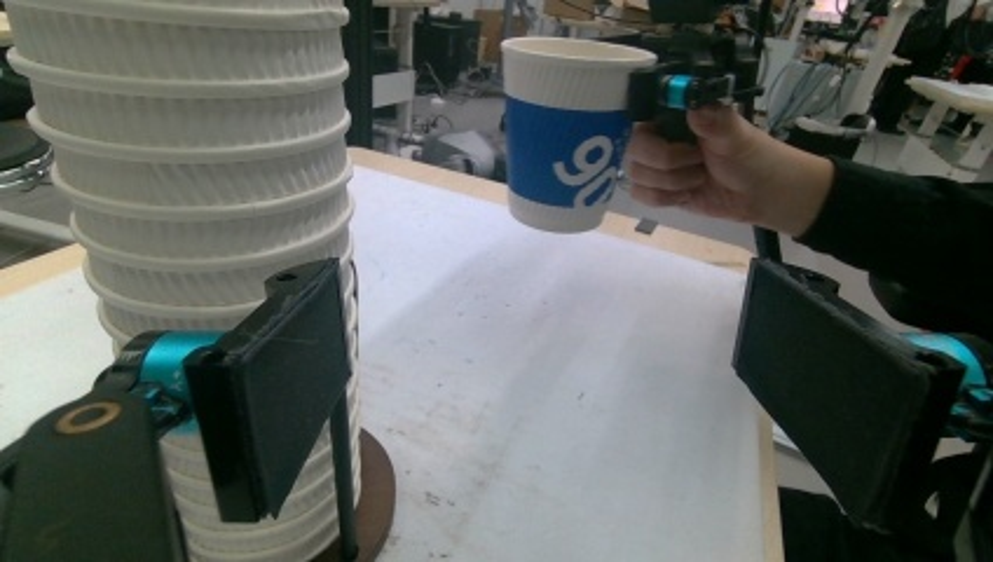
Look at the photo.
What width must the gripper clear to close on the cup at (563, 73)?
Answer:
6.4 cm
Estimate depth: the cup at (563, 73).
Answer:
23.6 cm
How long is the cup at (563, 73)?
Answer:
11.3 cm
